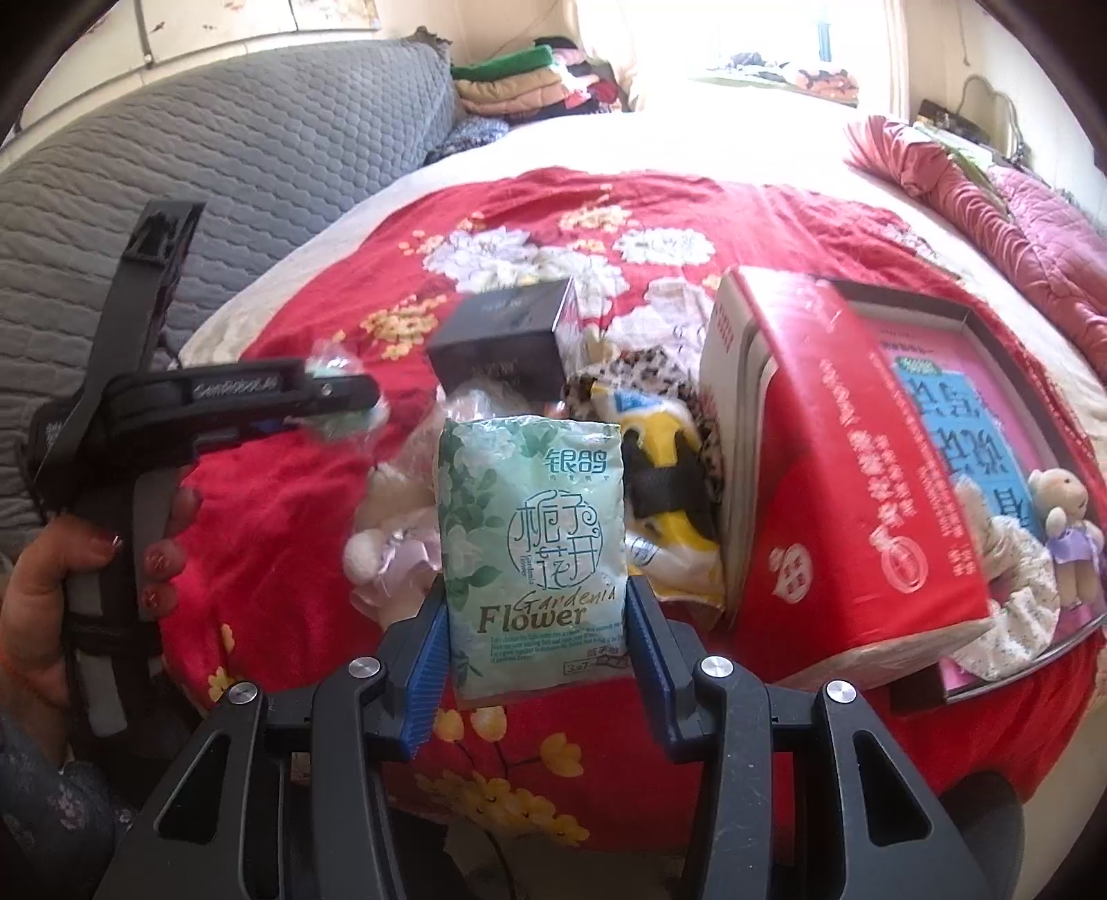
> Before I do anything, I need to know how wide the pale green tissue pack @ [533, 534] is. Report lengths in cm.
roughly 4.6 cm
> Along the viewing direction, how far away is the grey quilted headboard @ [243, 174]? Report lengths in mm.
roughly 516 mm
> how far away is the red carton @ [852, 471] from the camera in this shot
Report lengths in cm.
roughly 10.1 cm
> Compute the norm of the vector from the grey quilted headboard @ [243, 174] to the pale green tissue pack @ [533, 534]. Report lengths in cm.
roughly 93.6 cm
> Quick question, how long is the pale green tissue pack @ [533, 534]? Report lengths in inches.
roughly 2.8 in
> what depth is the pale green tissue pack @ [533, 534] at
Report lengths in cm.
roughly 10.4 cm
